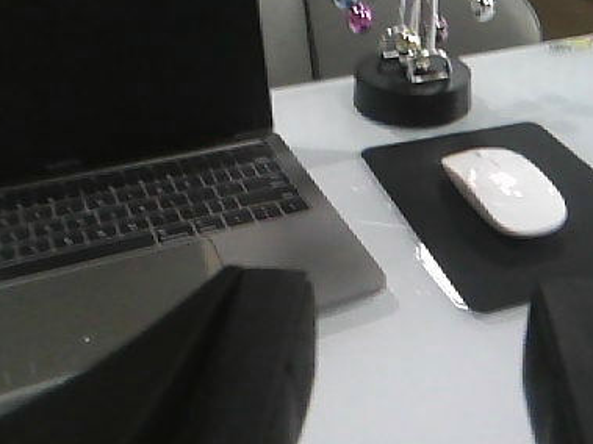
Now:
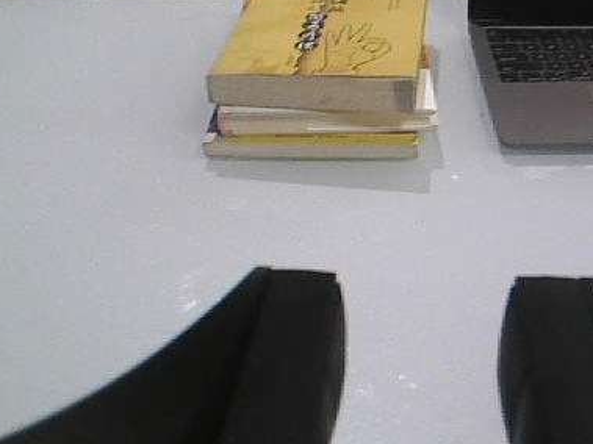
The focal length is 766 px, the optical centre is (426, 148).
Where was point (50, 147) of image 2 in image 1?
out of view
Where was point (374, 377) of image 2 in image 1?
out of view
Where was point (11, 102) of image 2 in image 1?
out of view
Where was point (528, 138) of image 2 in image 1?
out of view
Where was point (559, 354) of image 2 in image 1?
on the gripper
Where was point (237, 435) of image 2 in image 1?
on the gripper
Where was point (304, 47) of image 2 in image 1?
out of view
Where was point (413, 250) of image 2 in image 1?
out of view
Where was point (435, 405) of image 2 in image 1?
out of view
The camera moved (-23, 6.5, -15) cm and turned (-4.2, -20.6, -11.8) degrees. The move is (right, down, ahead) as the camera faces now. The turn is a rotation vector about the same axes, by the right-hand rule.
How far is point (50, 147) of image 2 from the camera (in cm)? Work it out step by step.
Same point in image 1: out of view, so can't triangulate
Depth: about 56.1 cm
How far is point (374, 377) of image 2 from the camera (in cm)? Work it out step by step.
Same point in image 1: out of view, so can't triangulate
Depth: about 39.6 cm
